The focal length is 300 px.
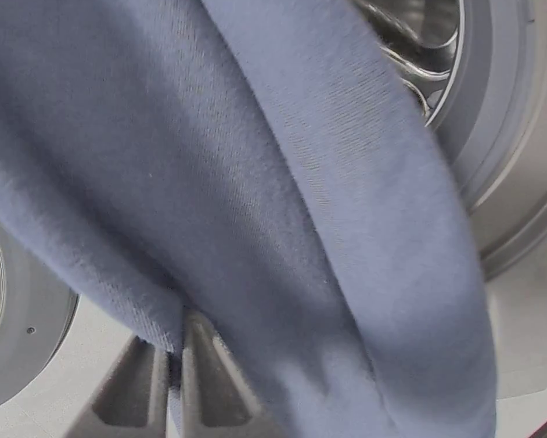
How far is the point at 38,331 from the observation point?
9.90 inches

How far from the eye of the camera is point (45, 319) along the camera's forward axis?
253 mm

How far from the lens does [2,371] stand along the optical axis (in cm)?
23.0

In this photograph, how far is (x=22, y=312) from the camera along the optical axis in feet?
0.766

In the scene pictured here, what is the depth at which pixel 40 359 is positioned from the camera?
26.3 centimetres

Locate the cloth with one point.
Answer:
(168, 90)
